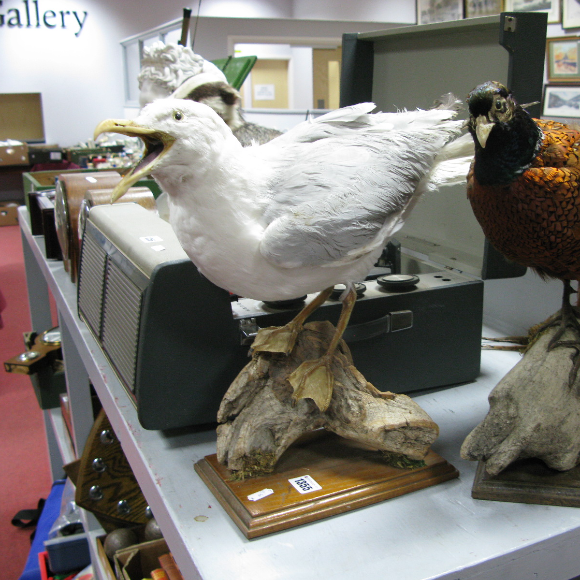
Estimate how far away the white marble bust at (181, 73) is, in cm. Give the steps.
Opposite edges: (137, 79), (226, 80)
Real size ≈ 24.0 cm
Apparent size = √((226 − 137)² + (80 − 79)²) = 89 px
Focal length ≈ 620 px
Depth = focal length × real size / apparent size = 620 × 24.0 / 89 = 167.2 cm
